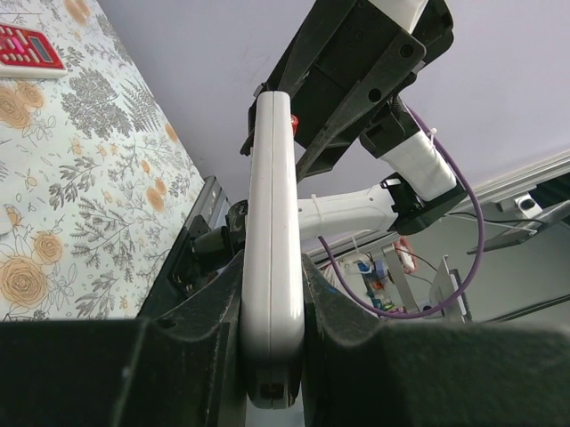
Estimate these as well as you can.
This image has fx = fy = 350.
So how far away from us is the spot at pixel (451, 206) in this picture in mm? Tell me briefly.
It's roughly 534 millimeters from the lens.
depth of the spot at pixel (367, 228)
Measure in mm. Tell me briefly.
About 563 millimeters.
For this image, is the spot at pixel (360, 283) less than 2000 millimeters away from the camera?
Nope.
Relative to the spot at pixel (142, 85), how far back does the spot at pixel (472, 126) sit in mm? Tell me briefly.
The spot at pixel (472, 126) sits 115 millimeters further back.
What's the straight distance from the spot at pixel (360, 283) over to the spot at pixel (142, 85) in mm? Tell me briefly.
approx 3245 millimeters
How far is the spot at pixel (472, 126) away from the spot at pixel (158, 55) in mm? Tell me briefly.
Close to 677 millimeters.
Depth to the spot at pixel (158, 55), please. Measure in mm. Tell me briefly.
I'd say 685 millimeters.
Can you estimate how far the spot at pixel (242, 340) is from the spot at pixel (451, 206) in mm? Tell me briefly.
My estimate is 528 millimeters.
